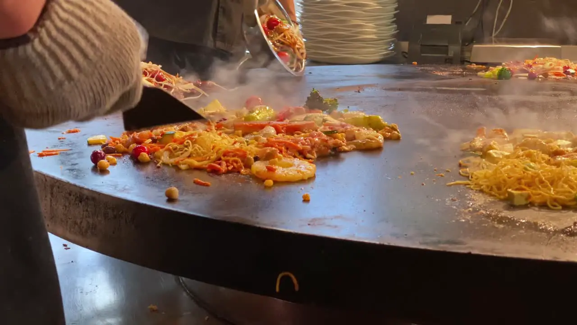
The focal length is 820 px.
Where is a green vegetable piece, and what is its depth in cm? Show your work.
Position in the image: (368, 122)
Opposite edges: (344, 119), (388, 125)
Size in pixels = sqrt((388 - 344)^2 + (125 - 119)^2) = 44 px
Actual size: about 6.1 cm
Depth = focal length * actual size / size in pixels = 820 * 6.1 / 44 = 113.7 cm
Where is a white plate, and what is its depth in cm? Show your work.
Position in the image: (344, 20)
Opposite edges: (300, 20), (394, 21)
Size in pixels = sqrt((394 - 300)^2 + (21 - 20)^2) = 94 px
Actual size: about 24.4 cm
Depth = focal length * actual size / size in pixels = 820 * 24.4 / 94 = 212.9 cm
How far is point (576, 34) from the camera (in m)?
2.19
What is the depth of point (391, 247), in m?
0.73
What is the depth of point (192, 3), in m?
1.45
